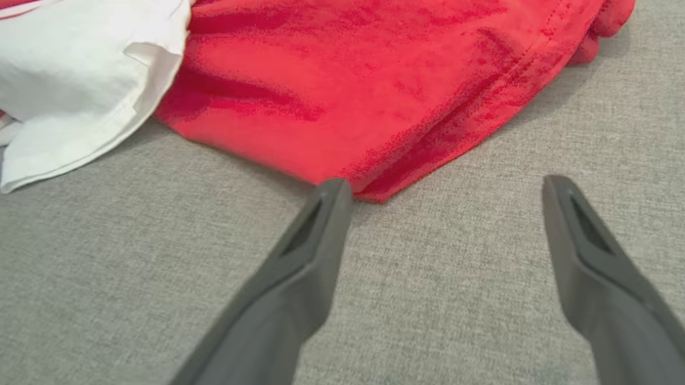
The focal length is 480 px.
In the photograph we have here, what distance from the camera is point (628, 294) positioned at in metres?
0.072

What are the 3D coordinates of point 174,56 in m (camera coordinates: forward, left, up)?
(0.242, 0.079, 0.065)

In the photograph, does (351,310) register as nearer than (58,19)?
Yes

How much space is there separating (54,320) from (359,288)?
12.1 cm

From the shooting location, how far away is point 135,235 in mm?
223

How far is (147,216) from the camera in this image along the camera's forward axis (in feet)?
0.747

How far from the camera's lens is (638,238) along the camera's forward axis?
0.155m

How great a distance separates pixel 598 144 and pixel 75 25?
0.872 ft

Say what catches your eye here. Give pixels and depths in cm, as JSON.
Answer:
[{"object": "garment", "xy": [389, 37], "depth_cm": 21.9}]

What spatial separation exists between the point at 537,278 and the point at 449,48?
0.333 ft

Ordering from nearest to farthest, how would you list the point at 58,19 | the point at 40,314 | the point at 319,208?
the point at 319,208
the point at 40,314
the point at 58,19

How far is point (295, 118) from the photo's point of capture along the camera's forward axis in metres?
0.224

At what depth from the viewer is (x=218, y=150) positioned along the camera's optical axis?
0.243 metres

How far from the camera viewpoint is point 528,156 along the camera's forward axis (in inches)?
7.50

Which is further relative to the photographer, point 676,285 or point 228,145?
point 228,145

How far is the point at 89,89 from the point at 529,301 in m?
0.235

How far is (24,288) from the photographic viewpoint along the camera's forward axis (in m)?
0.223

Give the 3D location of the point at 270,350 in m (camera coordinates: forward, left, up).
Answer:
(0.074, 0.010, -0.023)
